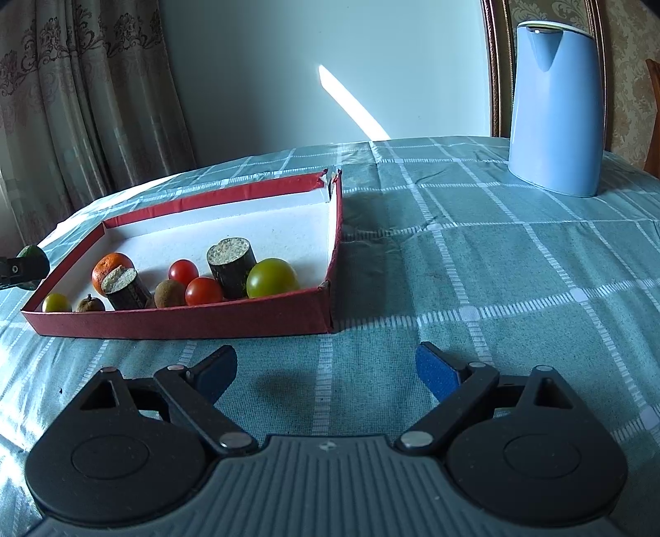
<question>What's nearer the camera in this picture, the light blue kettle located at column 555, row 107 or the green tomato located at column 272, row 278? Tell me briefly.</question>
<answer>The green tomato, it seems.</answer>
<question>Less than 90 mm from the camera: is that where the box located at column 182, row 320 is?</question>
<answer>No.</answer>
<question>Looking at this photo, what's the depth of the checked teal tablecloth located at column 495, row 268 (millimetres)? Answer in a sentence.</question>
<answer>It's 207 mm away.</answer>
<question>Work out how far point column 344, row 177 is from the camera's viewpoint. In millimetres, please. Tell me briefly.</question>
<answer>About 401 mm.</answer>
